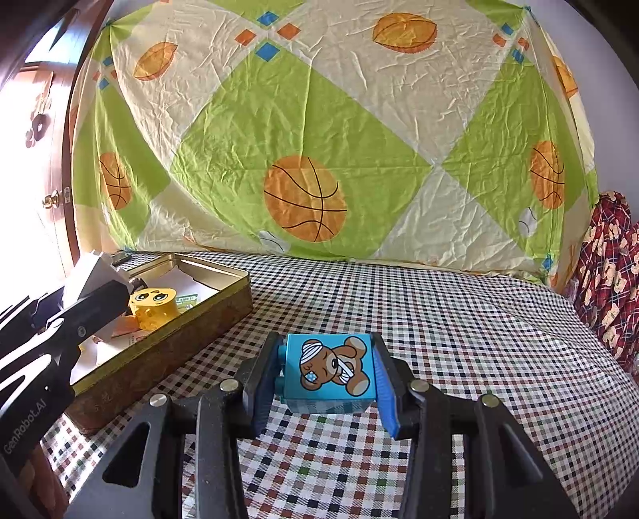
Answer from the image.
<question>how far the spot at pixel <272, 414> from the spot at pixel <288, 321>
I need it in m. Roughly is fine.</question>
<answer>0.14 meters</answer>
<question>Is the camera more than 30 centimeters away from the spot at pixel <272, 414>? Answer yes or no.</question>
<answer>no</answer>
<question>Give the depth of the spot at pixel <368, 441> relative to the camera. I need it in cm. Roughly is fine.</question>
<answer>15 centimeters</answer>
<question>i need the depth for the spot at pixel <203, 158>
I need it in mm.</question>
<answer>403 millimeters</answer>
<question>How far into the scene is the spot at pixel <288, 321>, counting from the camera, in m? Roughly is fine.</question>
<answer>0.30 meters</answer>
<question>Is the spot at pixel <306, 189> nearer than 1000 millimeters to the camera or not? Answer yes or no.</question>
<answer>yes</answer>
